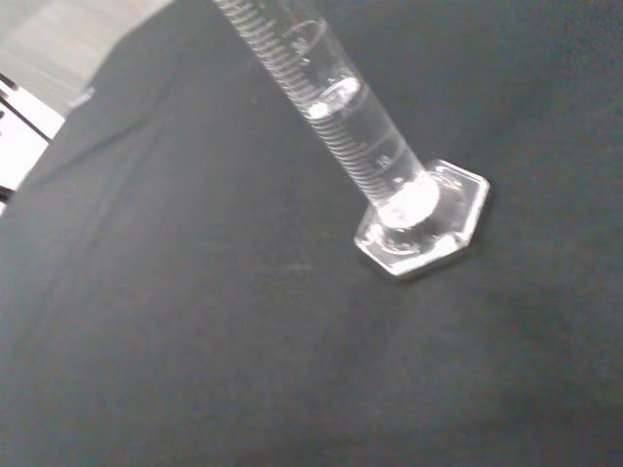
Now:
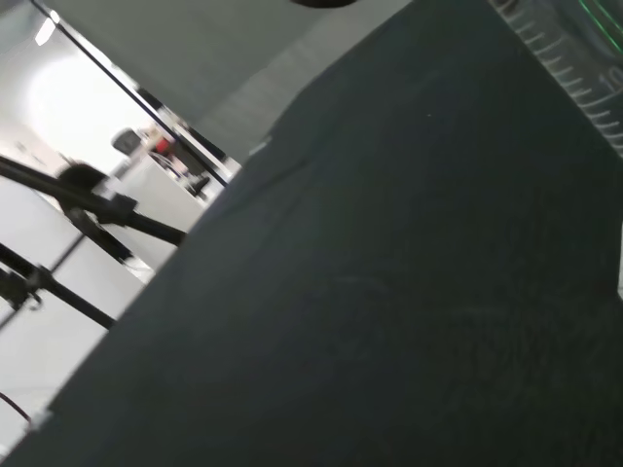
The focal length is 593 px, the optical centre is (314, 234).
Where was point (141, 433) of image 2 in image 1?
[19, 380]
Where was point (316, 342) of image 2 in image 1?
[177, 293]
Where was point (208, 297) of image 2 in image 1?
[59, 257]
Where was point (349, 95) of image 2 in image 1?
[173, 59]
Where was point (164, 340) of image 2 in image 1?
[17, 298]
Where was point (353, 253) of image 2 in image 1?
[199, 220]
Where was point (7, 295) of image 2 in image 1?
out of view
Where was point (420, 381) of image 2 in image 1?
[260, 316]
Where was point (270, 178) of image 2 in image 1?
[101, 138]
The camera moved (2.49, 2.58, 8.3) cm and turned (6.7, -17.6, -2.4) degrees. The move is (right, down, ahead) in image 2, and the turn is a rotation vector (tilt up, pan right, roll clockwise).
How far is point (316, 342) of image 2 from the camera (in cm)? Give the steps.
In image 1: (177, 293)
Lens distortion: small
With the camera's turn undone = (177, 293) rotated by (-6.7, 17.6, 2.4) degrees = (357, 360)
Disparity in x = 357 - 316 = 41 px
Pixels from centre = 357 - 314 = 43 px
Depth = (focal length · move right - pixels from centre · move ahead) / disparity = (593 · 2.49 - 43 · 8.3) / 41 = (1476.57 - 356.9) / 41 = 1119.67 / 41 = 27.3 cm
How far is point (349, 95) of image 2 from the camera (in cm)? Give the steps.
In image 1: (173, 59)
Lens distortion: small
With the camera's turn undone = (173, 59) rotated by (-6.7, 17.6, 2.4) degrees = (365, 134)
Disparity in y = 134 - 95 = 39 px
Pixels from centre = 134 - 234 = -100 px
Depth = (focal length · move down - pixels from centre · move ahead) / disparity = (593 · 2.58 - (-100) · 8.3) / 39 = (1529.94 - (-830)) / 39 = 2359.94 / 39 = 60.5 cm
